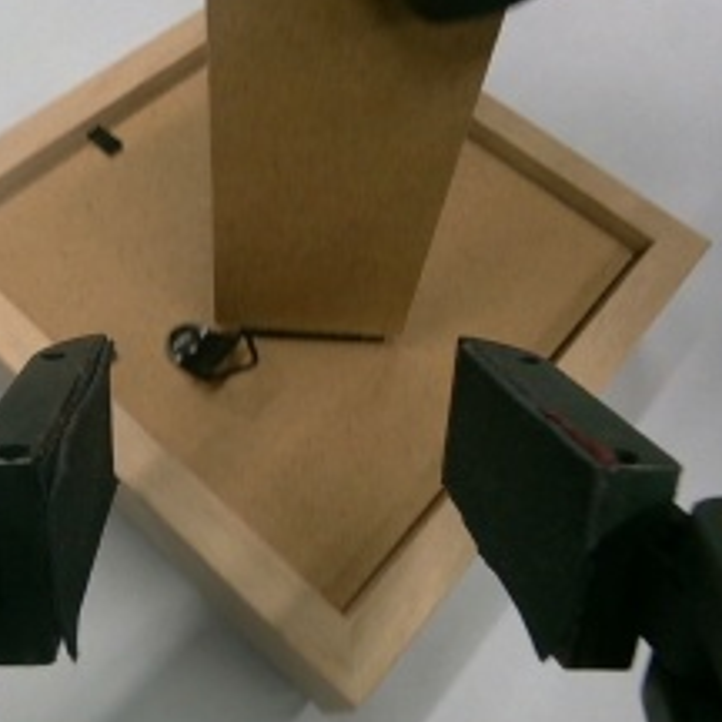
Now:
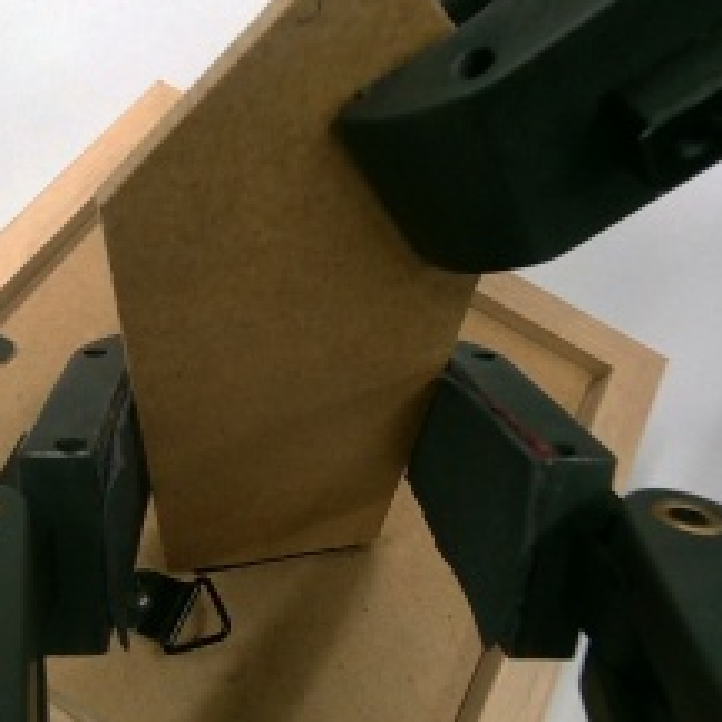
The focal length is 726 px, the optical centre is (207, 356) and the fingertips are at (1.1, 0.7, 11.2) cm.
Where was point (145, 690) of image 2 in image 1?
[180, 409]
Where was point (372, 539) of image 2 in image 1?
[395, 335]
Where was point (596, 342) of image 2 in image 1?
[642, 219]
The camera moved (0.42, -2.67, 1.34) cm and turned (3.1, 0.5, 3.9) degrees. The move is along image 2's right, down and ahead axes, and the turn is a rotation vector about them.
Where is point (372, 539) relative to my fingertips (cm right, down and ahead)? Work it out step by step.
Match in image 1: (395, 335)
Lens distortion: small
Corrected for the turn = (395, 335) rotated by (-3.1, -0.5, -3.9) degrees = (388, 362)
Disparity in y = 362 - 539 = -177 px
Pixels from centre = 362 - 356 = 6 px
Depth = (focal length * move down - pixels from centre * move ahead) / disparity = (726 * (-2.67) - 6 * 1.34) / (-177) = (-1938.42 - 8.04) / (-177) = -1946.46 / (-177) = 11.0 cm
Right of the camera = (x - centre x) * depth / focal length = (372 - 207) * 11.0 / 726 = 2.5 cm
Down from the camera = (y - centre y) * depth / focal length = (539 - 356) * 11.0 / 726 = 2.8 cm
From the fingertips = (right, down, depth) - fingertips = (2.5, 2.8, 11.0) - (1.1, 0.7, 11.2) = (1.4, 2.1, -0.2) cm
Between the fingers? no
